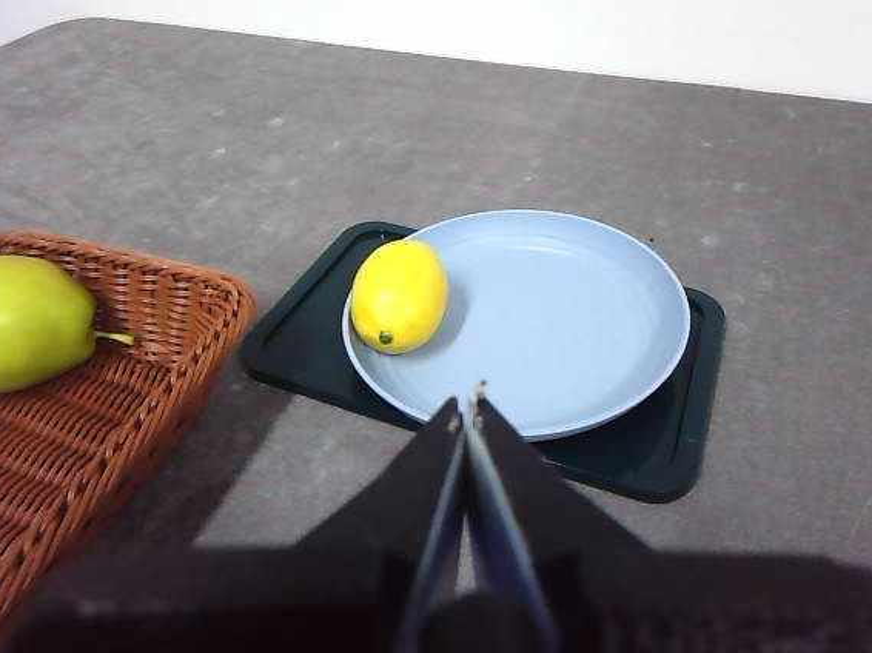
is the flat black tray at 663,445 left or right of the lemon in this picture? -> right
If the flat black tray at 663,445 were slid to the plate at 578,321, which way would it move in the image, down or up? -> up
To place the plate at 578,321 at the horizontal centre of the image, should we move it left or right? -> left
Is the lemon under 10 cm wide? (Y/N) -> Y.
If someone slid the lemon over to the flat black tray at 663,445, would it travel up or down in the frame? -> down
